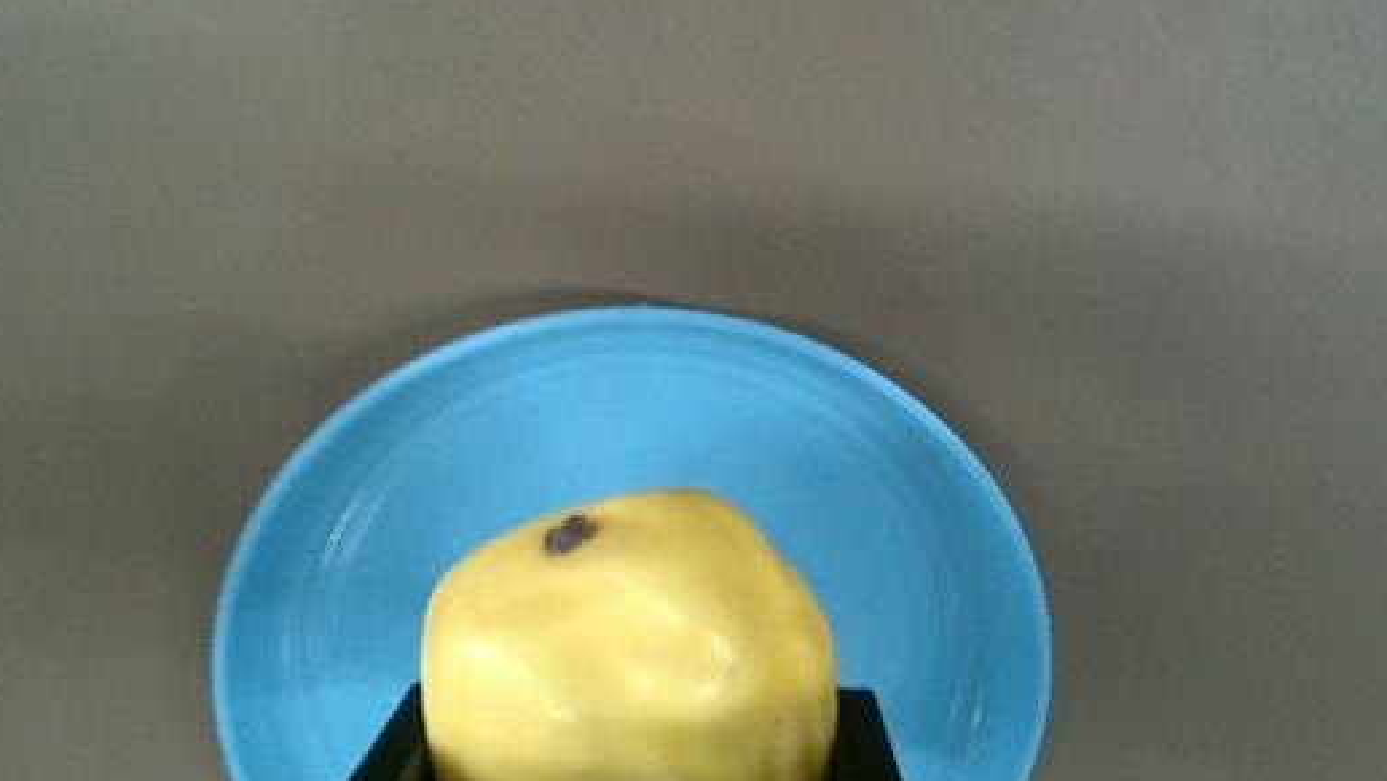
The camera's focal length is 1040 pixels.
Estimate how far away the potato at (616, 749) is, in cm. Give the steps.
True size ≈ 5.4 cm
Endpoints: (433, 760), (833, 738)
Size in pixels = sqrt((833 - 433)^2 + (760 - 738)^2) = 401 px
Distance = focal length * true size / size in pixels = 1040 * 5.4 / 401 = 14.0 cm
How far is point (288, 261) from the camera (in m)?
0.232
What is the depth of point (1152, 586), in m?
0.268
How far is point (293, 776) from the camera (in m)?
0.254
